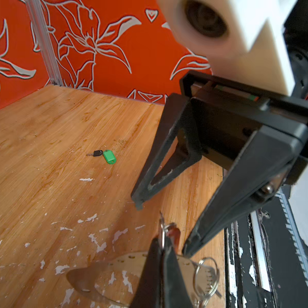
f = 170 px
Would the gripper have to move left or right to meet the green tagged key at <108, 156>?
Left.
Range to the green tagged key at <108, 156>?
Roughly 43.2 centimeters.
